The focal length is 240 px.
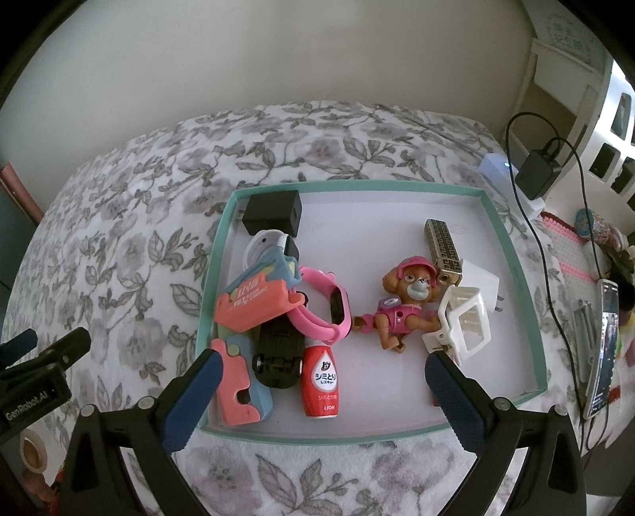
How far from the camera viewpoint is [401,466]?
5.61 inches

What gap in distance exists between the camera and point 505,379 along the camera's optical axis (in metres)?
0.163

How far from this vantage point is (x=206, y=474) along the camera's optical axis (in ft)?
0.464

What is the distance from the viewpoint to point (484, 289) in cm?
17.6

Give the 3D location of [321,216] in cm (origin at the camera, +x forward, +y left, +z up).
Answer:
(24.9, 0.1, 6.6)

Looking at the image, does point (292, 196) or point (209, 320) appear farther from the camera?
point (292, 196)

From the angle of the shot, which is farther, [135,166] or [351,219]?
[135,166]

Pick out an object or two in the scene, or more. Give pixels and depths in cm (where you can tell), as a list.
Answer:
- pink watch (326, 310): 20.3 cm
- tray (512, 254): 19.4 cm
- red bottle (320, 383): 15.7 cm
- white clip (460, 322)
- gold case (443, 250): 18.9 cm
- black toy car (278, 357): 16.4 cm

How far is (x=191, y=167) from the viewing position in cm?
31.7

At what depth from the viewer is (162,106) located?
0.401m

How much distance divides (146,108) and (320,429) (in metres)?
0.763

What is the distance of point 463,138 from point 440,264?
334 millimetres

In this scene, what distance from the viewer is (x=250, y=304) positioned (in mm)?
154

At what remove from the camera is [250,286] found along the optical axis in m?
0.162

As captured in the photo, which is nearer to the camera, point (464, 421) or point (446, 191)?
point (464, 421)

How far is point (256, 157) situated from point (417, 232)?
23.8 centimetres

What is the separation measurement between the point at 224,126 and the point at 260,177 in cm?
21.7

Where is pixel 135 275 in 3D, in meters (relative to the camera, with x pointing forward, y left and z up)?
(0.235, 0.228, 0.006)
